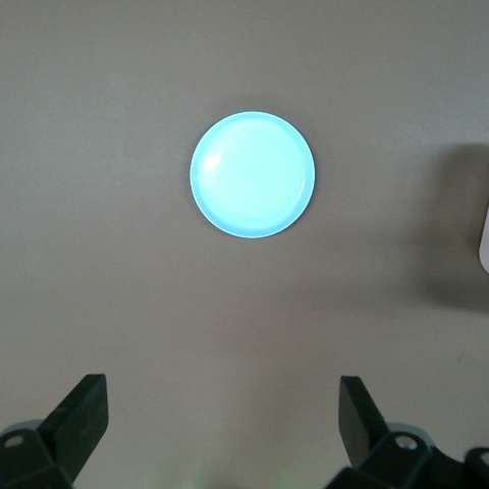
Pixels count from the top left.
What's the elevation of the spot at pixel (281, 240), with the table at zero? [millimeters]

It's 0 mm up.

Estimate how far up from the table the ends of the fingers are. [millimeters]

I'd estimate 464 mm.

